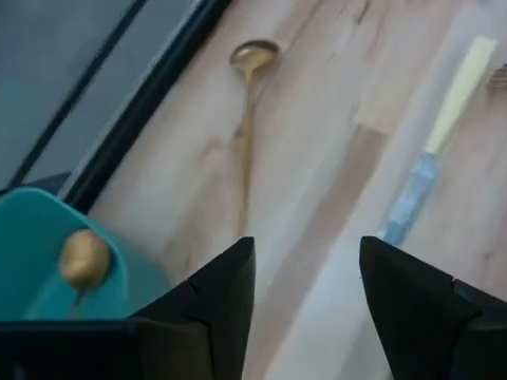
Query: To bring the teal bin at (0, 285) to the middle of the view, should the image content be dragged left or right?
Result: right
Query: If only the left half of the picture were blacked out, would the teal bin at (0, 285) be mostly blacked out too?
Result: yes
